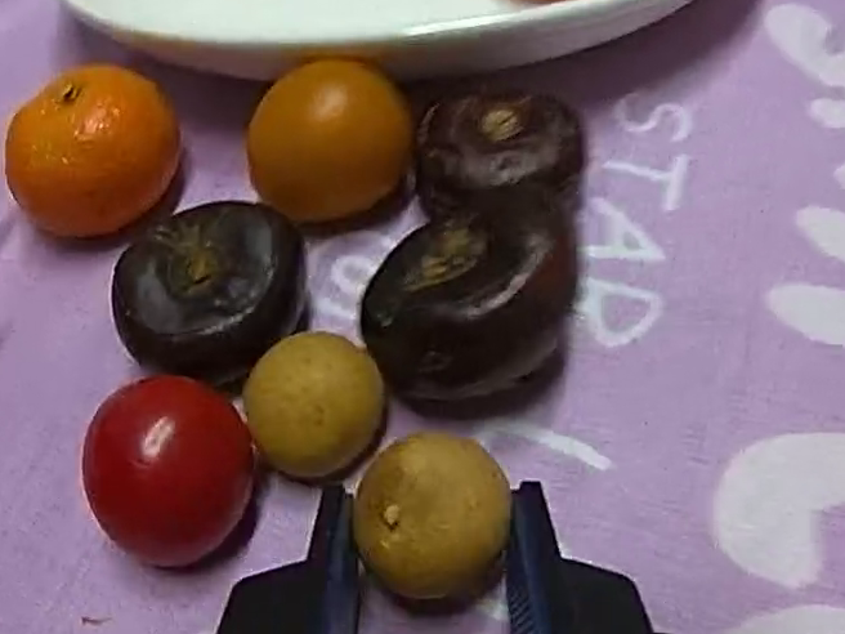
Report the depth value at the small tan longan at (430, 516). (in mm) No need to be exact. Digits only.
107
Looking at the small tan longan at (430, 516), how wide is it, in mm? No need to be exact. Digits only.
23
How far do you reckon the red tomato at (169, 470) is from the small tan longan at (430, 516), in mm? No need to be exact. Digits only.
43
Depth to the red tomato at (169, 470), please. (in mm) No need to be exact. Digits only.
119
